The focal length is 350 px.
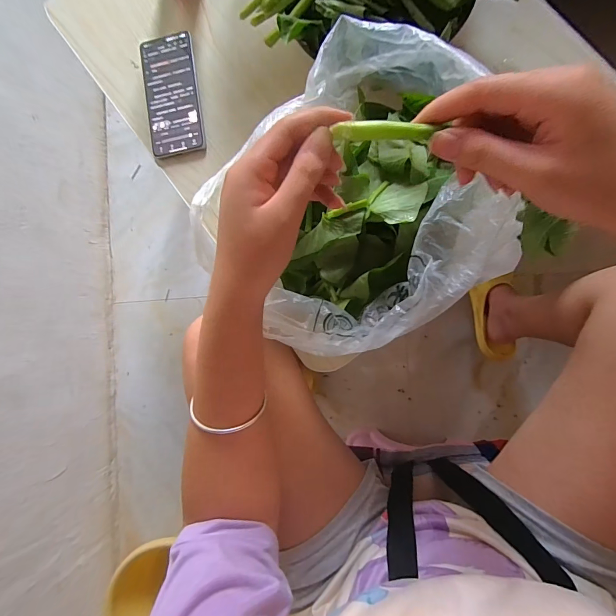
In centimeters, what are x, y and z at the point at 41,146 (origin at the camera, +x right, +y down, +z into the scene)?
(-60.2, -36.5, 78.7)

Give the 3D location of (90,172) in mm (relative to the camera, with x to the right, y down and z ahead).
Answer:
(-575, -358, 922)

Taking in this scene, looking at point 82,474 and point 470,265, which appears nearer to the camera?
point 470,265

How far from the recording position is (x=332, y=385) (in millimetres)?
860

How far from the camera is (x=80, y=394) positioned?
2.686 feet

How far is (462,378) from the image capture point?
803 mm

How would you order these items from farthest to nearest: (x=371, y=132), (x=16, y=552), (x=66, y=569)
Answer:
(x=66, y=569) → (x=16, y=552) → (x=371, y=132)

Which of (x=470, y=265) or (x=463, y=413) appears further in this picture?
(x=463, y=413)

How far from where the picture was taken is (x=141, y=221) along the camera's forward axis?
37.85 inches

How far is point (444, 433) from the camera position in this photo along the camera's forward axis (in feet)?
2.631

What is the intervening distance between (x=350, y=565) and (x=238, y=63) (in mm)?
636

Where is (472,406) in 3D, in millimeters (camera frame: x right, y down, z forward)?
(377, 225, 799)

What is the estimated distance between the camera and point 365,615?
0.835 feet

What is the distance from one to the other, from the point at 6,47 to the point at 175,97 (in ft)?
1.979

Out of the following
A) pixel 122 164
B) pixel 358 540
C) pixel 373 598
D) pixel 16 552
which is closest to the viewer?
pixel 373 598

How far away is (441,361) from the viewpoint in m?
0.815

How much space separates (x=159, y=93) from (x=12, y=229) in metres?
0.491

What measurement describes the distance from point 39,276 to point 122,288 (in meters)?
0.218

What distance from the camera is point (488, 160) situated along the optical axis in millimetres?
187

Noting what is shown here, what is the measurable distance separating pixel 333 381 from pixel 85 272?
678 mm

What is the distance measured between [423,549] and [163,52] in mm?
687

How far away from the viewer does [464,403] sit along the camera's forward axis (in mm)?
803

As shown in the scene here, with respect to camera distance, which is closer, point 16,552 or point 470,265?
point 470,265
